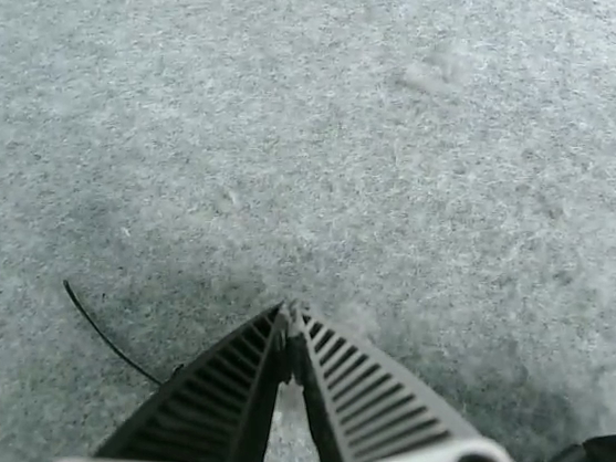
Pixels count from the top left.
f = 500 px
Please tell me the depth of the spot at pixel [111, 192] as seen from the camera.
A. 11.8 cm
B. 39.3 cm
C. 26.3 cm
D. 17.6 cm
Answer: C. 26.3 cm
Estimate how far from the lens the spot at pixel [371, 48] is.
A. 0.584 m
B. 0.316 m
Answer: B. 0.316 m
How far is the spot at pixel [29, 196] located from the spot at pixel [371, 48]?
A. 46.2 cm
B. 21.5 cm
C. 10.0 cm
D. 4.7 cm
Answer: B. 21.5 cm
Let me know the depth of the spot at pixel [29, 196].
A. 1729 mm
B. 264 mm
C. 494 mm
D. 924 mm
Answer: B. 264 mm
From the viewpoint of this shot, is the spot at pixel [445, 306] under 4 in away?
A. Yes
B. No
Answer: B. No
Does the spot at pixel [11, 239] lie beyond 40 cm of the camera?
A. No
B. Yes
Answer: A. No
